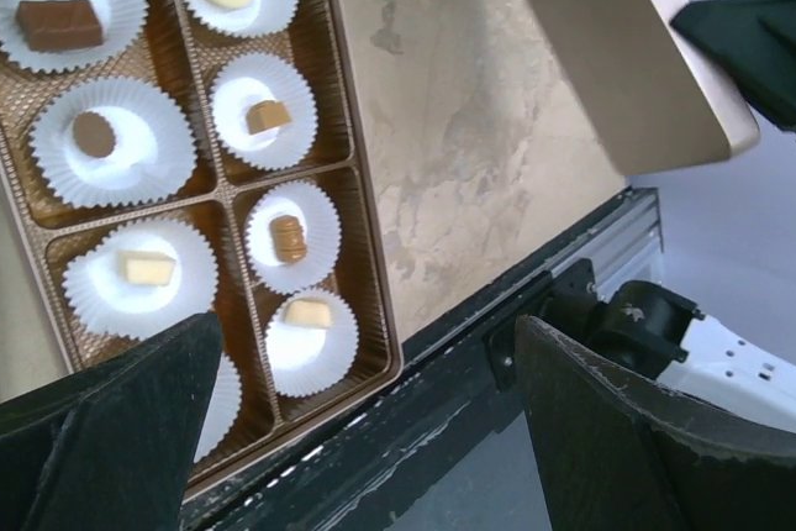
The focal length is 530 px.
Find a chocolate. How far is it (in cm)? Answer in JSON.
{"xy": [59, 24], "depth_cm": 26.7}
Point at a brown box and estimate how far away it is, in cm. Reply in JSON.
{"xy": [179, 54], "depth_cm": 28.9}
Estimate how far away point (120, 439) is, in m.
0.093
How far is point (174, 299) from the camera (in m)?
0.315
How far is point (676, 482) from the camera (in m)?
0.065
